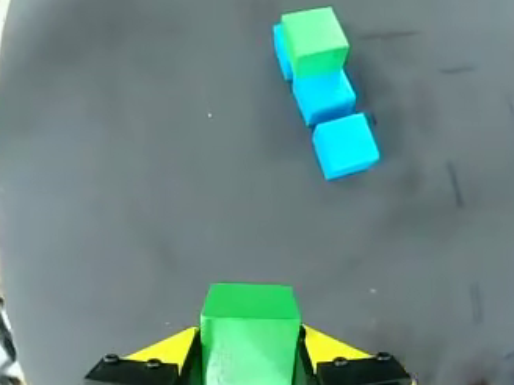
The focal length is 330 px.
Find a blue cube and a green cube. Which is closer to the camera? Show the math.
Blue cube: pixel (345, 144), depth ~ 18.3 cm
Green cube: pixel (251, 323), depth ~ 9.5 cm
Compare the depths: 9.5 < 18.3
Closer: green cube
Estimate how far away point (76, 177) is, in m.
0.229
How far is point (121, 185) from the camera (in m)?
0.225
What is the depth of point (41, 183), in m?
0.232
